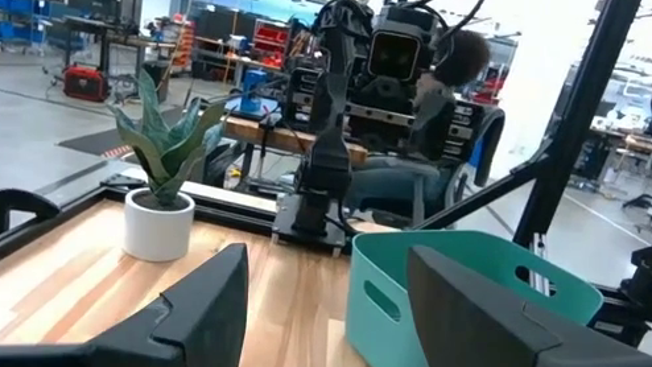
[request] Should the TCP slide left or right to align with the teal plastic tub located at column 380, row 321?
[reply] right
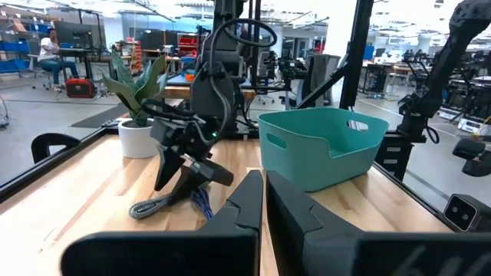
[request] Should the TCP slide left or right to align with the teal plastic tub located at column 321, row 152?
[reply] right
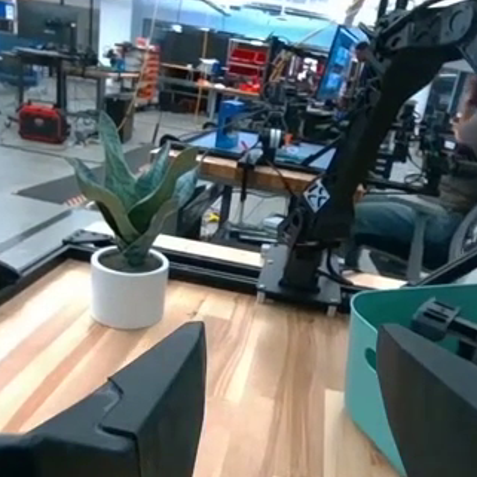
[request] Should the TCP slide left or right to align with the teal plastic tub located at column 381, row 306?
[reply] right
